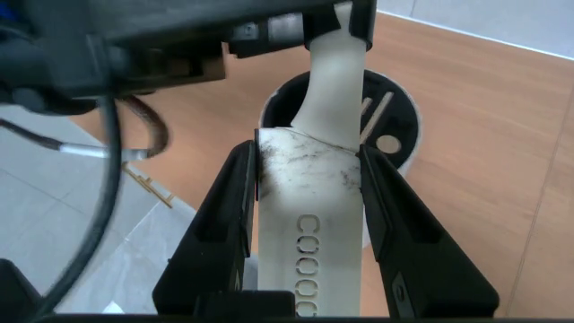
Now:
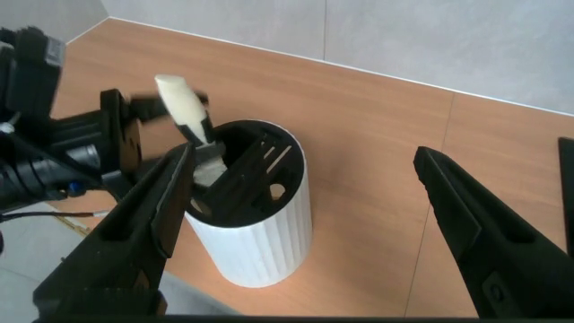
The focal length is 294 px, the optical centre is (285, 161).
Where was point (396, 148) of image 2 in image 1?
[499, 127]
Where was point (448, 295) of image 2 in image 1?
[565, 310]
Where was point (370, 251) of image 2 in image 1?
[463, 243]
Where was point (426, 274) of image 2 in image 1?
[534, 279]
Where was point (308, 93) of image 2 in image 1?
[391, 55]
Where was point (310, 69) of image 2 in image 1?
[395, 27]
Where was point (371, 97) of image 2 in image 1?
[469, 64]
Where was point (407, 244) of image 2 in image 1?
[510, 241]
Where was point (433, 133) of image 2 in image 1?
[550, 112]
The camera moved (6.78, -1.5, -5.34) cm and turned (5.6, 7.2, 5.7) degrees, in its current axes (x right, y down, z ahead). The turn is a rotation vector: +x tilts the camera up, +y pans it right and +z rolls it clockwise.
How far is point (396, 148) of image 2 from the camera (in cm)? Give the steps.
Same point in image 1: (499, 127)
Lens distortion: small
Without the rotation = (499, 127) rotated by (-5.6, -7.2, -5.7) degrees = (443, 140)
Parallax in x = 443 − 396 = 47 px
Pixels from centre = 443 − 285 = 158 px
Depth = (focal length × move right − pixels from centre × move ahead) / parallax = (294 × 6.78 − 158 × (-5.34)) / 47 = (1993.32 − (-843.72)) / 47 = 2837.04 / 47 = 60.4 cm
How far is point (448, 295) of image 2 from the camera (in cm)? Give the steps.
Same point in image 1: (565, 310)
Lens distortion: small
Without the rotation = (565, 310) rotated by (-5.6, -7.2, -5.7) degrees = (526, 304)
Parallax in x = 526 − 448 = 78 px
Pixels from centre = 526 − 285 = 241 px
Depth = (focal length × move right − pixels from centre × move ahead) / parallax = (294 × 6.78 − 241 × (-5.34)) / 78 = (1993.32 − (-1286.94)) / 78 = 3280.26 / 78 = 42.1 cm
